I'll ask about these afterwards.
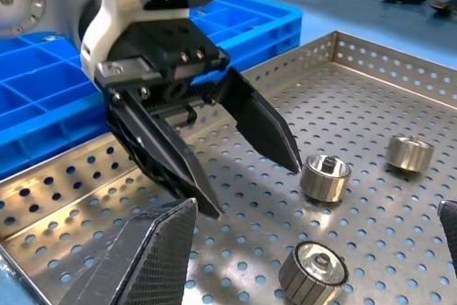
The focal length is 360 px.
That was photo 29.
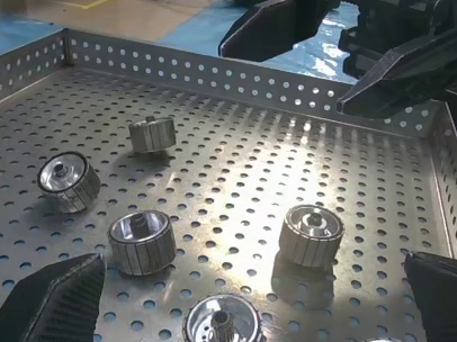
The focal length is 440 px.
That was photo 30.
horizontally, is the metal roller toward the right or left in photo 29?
right
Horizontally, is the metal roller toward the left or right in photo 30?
left
